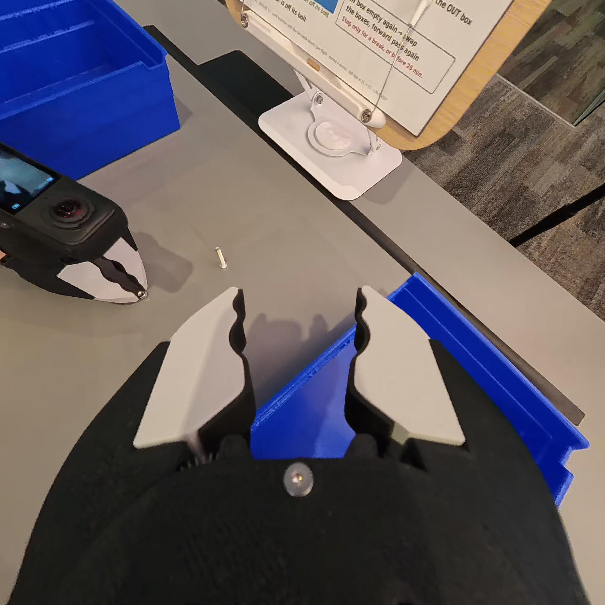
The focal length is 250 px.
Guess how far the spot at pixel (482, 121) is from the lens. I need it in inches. 66.3 in.
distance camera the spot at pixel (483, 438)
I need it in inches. 2.4 in.
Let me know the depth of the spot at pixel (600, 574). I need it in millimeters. 282 mm.
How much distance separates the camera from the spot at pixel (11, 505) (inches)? 9.4 in.
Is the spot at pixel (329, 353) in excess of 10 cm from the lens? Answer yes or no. Yes.
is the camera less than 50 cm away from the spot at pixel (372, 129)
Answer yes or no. Yes.
